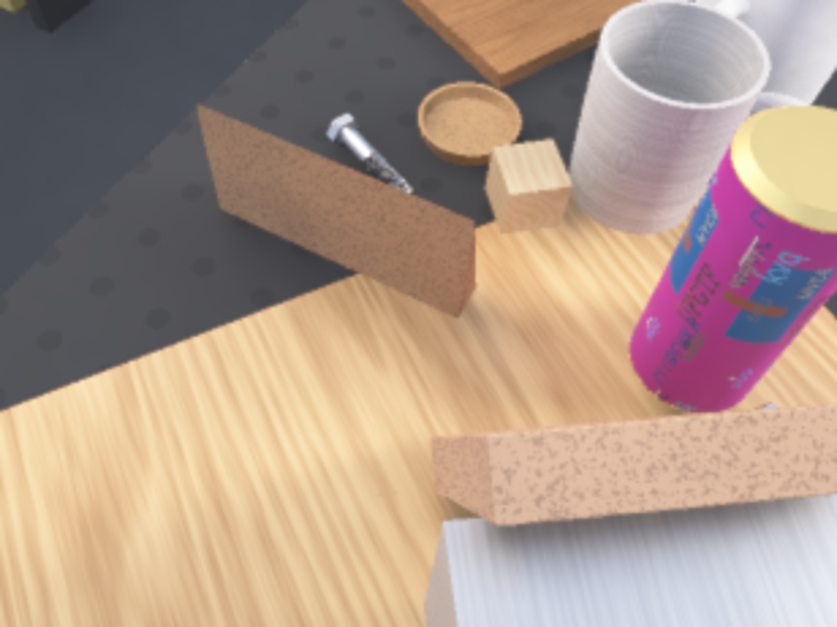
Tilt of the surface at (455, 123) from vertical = 90 deg
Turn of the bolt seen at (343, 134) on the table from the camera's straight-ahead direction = 41 deg
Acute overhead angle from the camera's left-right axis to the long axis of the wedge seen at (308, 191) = 27 deg
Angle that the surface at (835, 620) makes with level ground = 0 deg
